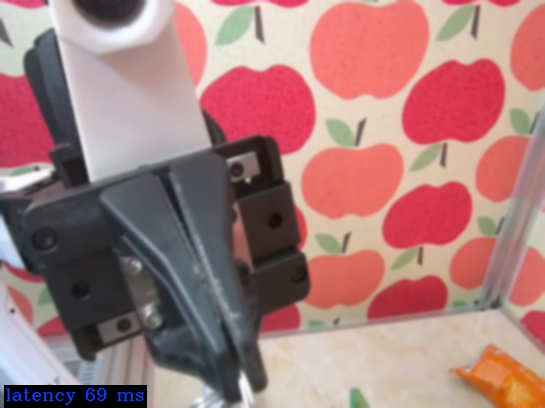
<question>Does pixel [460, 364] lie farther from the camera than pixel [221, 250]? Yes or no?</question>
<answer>Yes</answer>
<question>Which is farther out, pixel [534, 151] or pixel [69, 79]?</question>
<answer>Pixel [534, 151]</answer>
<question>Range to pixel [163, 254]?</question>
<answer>About 108 mm</answer>
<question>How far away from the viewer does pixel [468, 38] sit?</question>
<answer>About 666 mm</answer>
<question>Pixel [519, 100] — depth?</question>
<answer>About 733 mm</answer>
